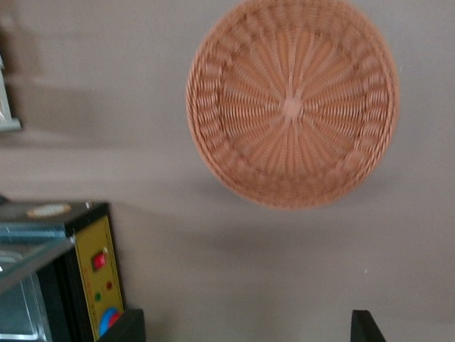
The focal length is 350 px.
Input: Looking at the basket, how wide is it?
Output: roughly 287mm
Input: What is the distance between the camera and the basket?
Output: roughly 517mm
